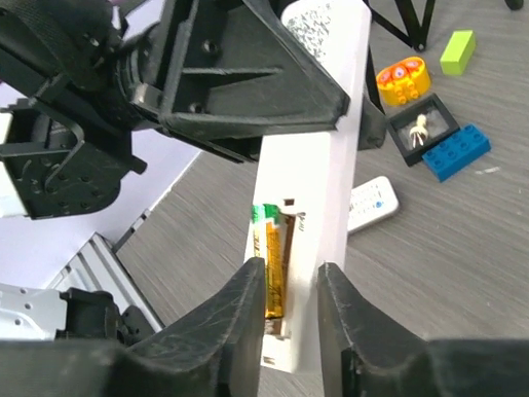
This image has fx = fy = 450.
Left or right: which lateral move takes the gripper toward the blue brick seen at [456, 151]?
Answer: Right
Is the small white remote within 10 centimeters of the gripper's fingertips by straight-line distance?
Answer: No
